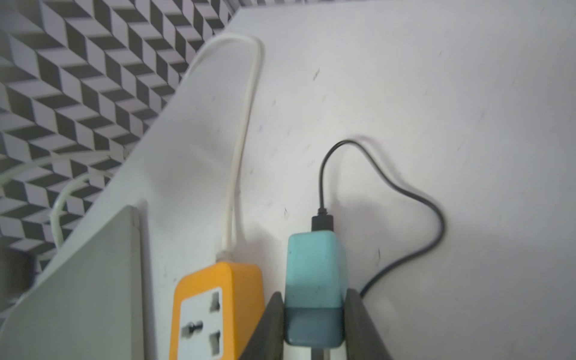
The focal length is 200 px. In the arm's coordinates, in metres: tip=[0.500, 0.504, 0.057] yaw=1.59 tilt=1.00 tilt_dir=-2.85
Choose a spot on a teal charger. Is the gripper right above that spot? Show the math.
Teal charger: pixel (316, 271)
Where the gripper would land: (310, 302)
Offset right in the picture ~ 0.006 m
Offset up in the picture ~ 0.012 m
Picture right, in the arm's axes = (cos(yaw), sin(yaw)) = (cos(1.59), sin(1.59)) = (-0.019, 1.000)
Picture up, in the arm's axes = (-sin(yaw), cos(yaw)) = (-1.000, -0.019)
Move = offset right * picture right + offset up * picture up = 0.006 * (-0.019, 1.000) + 0.012 * (-1.000, -0.019) = (-0.012, 0.006) m
Goal = tip + move = (0.500, 0.504) + (-0.012, 0.006) = (0.488, 0.510) m
Distance to move = sqrt((-0.012)**2 + 0.006**2) = 0.013 m
Lined up (within 0.02 m)? 0.013 < 0.02, so yes
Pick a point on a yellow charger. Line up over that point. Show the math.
Yellow charger: pixel (219, 295)
Where the gripper would land: (310, 302)
Offset right in the picture ~ -0.058 m
Offset up in the picture ~ 0.002 m
Picture right, in the arm's axes = (cos(yaw), sin(yaw)) = (cos(1.59), sin(1.59)) = (-0.019, 1.000)
Picture up, in the arm's axes = (-sin(yaw), cos(yaw)) = (-1.000, -0.019)
Move = offset right * picture right + offset up * picture up = -0.058 * (-0.019, 1.000) + 0.002 * (-1.000, -0.019) = (-0.001, -0.058) m
Goal = tip + move = (0.500, 0.504) + (-0.001, -0.058) = (0.499, 0.446) m
Distance to move = sqrt((-0.001)**2 + (-0.058)**2) = 0.058 m
Lined up before the move (within 0.02 m)? 0.058 >= 0.02, so no
